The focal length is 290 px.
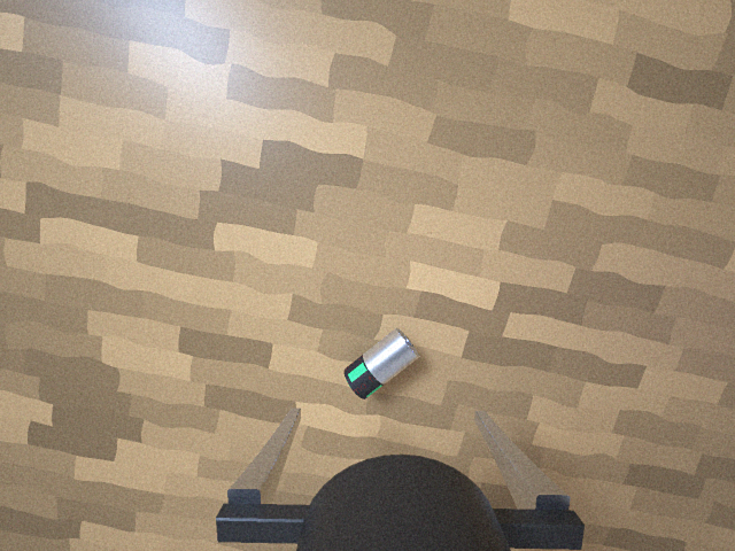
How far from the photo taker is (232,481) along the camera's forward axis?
237mm

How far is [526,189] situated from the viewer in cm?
20.4

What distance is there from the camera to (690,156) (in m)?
0.201

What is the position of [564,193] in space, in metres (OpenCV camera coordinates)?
(0.140, -0.059, 0.204)

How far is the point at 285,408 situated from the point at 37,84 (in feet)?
0.931

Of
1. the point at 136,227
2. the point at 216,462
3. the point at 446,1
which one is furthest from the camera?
the point at 216,462

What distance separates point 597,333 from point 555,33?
21.3 cm

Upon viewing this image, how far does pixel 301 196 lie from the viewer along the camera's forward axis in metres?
0.204

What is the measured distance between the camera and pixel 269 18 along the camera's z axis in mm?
187

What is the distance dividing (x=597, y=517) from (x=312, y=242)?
32.9 cm

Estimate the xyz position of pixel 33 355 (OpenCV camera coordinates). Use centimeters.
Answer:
(-25.7, 6.1, 22.0)

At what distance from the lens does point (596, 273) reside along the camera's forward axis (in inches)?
8.37

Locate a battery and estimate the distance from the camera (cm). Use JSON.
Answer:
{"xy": [380, 364], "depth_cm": 19.5}

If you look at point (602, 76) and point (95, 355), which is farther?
point (95, 355)

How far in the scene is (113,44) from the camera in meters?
0.189

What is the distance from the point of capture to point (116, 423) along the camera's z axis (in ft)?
0.750

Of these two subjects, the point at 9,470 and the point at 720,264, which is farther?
the point at 9,470

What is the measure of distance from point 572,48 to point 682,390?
26.9cm
